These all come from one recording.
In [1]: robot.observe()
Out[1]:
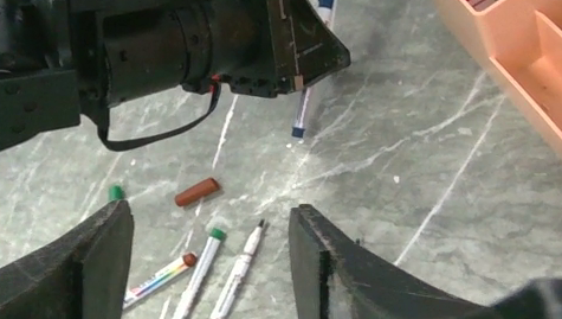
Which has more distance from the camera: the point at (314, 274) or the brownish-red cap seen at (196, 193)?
brownish-red cap seen at (196, 193)
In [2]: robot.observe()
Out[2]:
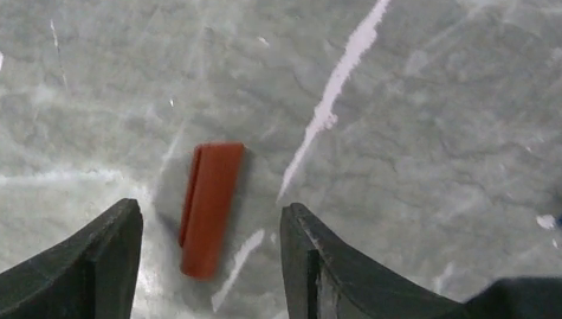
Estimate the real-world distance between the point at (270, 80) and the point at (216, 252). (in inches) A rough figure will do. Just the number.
2
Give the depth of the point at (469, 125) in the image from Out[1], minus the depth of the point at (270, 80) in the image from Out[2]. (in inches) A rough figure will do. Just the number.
8
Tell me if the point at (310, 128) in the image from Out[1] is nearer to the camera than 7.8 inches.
No.
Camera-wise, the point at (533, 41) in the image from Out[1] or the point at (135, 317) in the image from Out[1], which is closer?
point at (533, 41) in the image from Out[1]
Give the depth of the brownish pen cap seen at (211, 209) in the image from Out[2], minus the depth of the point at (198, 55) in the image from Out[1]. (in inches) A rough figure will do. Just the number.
-6
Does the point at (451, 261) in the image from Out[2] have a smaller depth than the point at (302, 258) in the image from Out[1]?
No.
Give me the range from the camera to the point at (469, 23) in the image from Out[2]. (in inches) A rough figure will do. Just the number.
6
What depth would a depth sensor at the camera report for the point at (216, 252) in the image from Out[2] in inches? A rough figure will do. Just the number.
6
